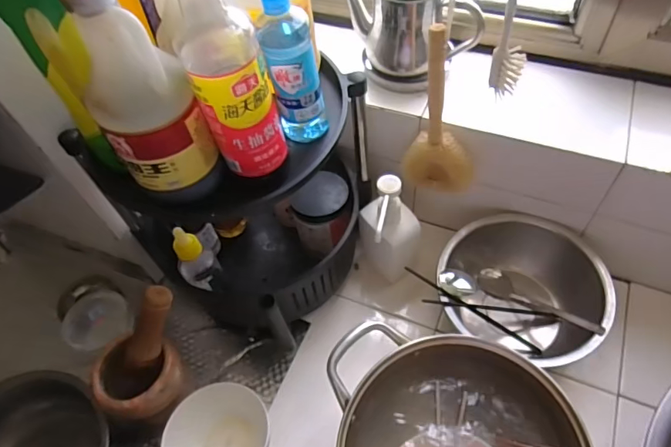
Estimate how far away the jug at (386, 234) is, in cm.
65.7
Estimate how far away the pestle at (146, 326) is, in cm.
54.5
